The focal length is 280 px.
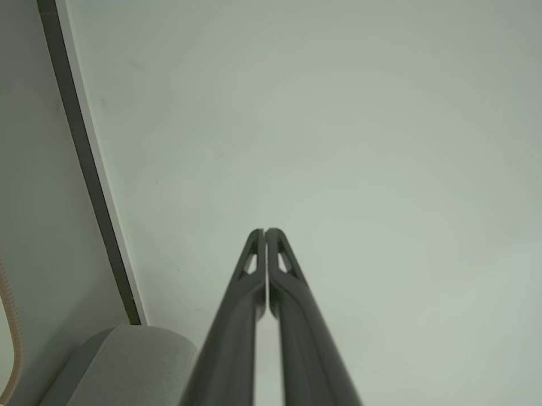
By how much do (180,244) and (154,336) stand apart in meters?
0.258

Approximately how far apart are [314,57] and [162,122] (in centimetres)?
38.0

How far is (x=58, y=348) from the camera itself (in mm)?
616

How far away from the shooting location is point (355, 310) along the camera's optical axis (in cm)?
91.6

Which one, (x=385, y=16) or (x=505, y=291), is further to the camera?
(x=505, y=291)

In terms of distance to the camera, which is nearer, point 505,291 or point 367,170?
point 367,170

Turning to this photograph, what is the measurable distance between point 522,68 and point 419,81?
226mm

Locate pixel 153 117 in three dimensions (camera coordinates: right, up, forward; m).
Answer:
(-0.283, 0.206, 0.657)

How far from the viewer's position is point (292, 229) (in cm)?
78.6

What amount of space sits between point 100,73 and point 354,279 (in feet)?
2.891

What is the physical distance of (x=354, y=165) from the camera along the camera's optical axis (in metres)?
0.709

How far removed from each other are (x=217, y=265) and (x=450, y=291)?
2.452 ft

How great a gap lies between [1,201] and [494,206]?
114.8cm

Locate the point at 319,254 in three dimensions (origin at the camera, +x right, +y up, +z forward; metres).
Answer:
(0.146, -0.155, 0.823)

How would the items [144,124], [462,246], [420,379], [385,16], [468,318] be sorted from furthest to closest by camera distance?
1. [420,379]
2. [468,318]
3. [462,246]
4. [144,124]
5. [385,16]

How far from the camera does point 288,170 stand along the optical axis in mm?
715

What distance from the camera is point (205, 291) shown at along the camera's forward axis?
88.4cm

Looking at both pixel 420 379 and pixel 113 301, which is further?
pixel 420 379

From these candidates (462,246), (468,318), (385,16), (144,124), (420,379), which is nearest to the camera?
(385,16)

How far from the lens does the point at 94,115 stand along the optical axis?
0.653 meters

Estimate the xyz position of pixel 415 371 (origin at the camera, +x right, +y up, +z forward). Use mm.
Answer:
(569, -666, 1053)

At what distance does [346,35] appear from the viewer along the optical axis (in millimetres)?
592

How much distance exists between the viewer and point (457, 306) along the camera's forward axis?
0.902m
